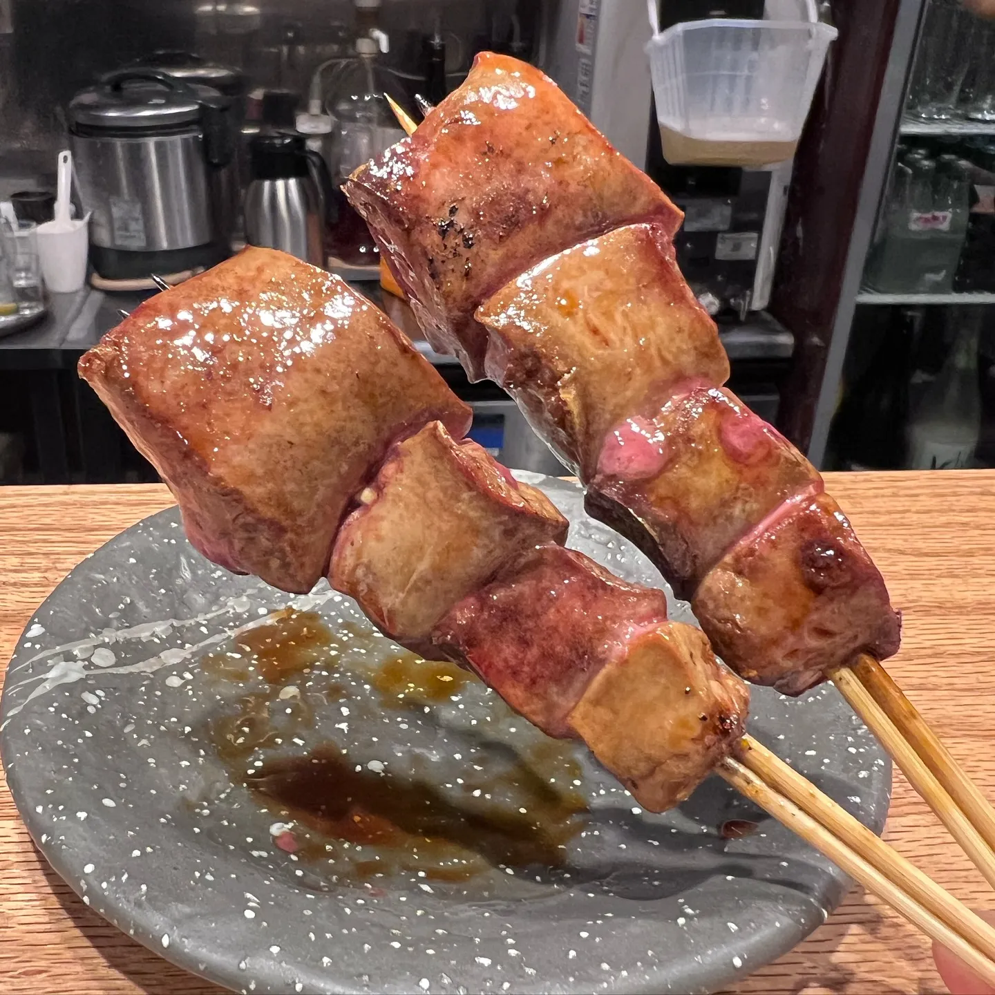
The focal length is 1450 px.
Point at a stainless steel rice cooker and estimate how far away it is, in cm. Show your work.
Position in the image: (150, 172)
Endpoints: (142, 69), (156, 271)
Apparent size = √((156 − 142)² + (271 − 69)²) = 202 px
Real size ≈ 36.0 cm
Distance from the camera = focal length × real size ÷ apparent size = 1450 × 36.0 ÷ 202 = 258.4 cm
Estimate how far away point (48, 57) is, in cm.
278.2
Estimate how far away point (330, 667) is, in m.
1.35
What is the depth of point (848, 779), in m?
1.17
